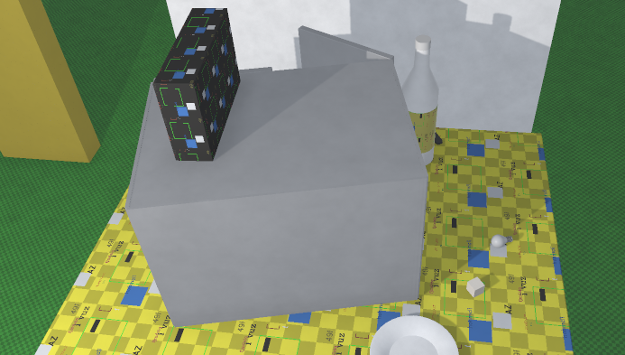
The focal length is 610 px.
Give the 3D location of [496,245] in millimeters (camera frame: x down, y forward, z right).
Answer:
(129, 1152, 351)

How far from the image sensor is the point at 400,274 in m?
1.039

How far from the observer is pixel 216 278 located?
3.309ft

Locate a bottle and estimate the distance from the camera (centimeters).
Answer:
[422,98], 121.7 centimeters

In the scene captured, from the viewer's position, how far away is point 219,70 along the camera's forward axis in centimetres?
96.8

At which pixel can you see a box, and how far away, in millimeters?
(198,84), 869 millimeters

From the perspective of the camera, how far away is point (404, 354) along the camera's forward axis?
1015mm

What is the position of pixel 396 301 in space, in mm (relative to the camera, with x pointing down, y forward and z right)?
(223, 1093, 151)

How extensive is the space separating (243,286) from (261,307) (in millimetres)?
69

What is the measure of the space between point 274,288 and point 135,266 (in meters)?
0.323

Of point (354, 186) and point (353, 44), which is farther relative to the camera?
point (353, 44)

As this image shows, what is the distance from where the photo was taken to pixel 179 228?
91.9cm

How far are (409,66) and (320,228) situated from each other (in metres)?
0.717

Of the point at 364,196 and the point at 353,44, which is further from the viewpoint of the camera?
the point at 353,44

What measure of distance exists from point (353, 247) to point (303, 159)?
0.552 ft

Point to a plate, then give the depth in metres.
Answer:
[414,354], 1.013 metres

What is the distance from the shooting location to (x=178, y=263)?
0.975m

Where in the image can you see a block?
(475, 286)

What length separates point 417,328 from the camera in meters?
1.042

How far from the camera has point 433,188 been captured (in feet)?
4.249
